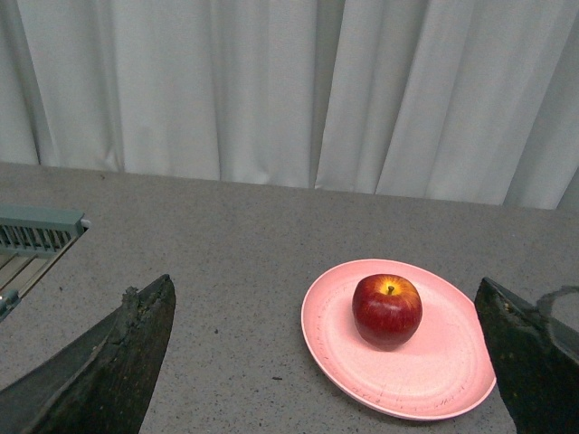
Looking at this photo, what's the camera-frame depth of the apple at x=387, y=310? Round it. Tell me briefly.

Roughly 0.38 meters from the viewpoint.

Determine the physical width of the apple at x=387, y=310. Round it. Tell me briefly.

About 0.07 meters across.

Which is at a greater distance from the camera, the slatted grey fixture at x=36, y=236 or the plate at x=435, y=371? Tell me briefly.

That's the slatted grey fixture.

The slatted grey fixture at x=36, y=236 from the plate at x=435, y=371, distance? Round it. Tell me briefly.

Close to 0.66 meters.

